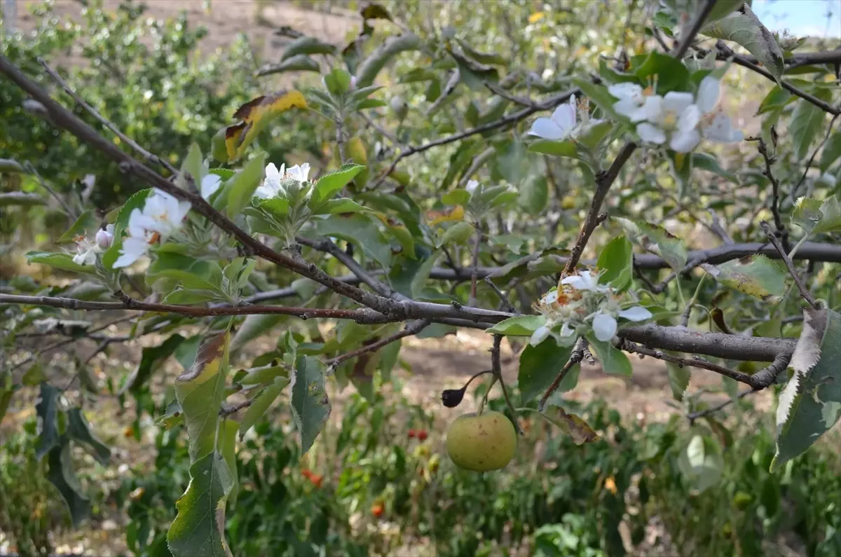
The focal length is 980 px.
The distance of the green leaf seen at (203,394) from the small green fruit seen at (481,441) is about 222 mm.
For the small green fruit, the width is 41 mm.
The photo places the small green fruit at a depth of 691 mm.
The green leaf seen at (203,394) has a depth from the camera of 549 mm.
